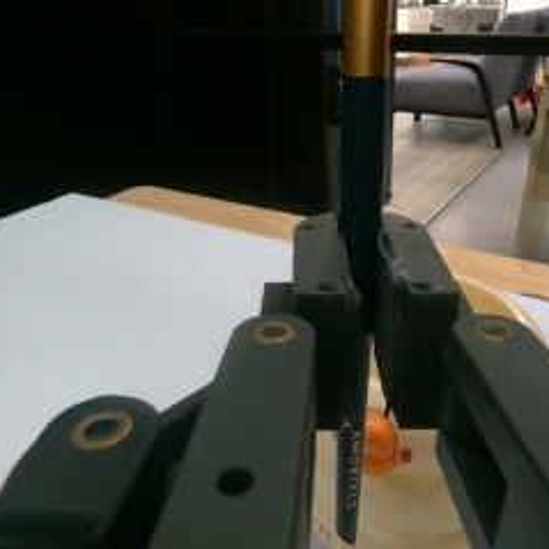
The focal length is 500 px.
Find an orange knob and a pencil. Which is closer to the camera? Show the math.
Orange knob: pixel (377, 439), depth ≈ 15.4 cm
Pencil: pixel (366, 207), depth ≈ 8.4 cm
Depths: 8.4 < 15.4
Answer: pencil
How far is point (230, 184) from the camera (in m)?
1.584
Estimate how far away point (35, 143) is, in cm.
123.1
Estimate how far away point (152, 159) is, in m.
1.501
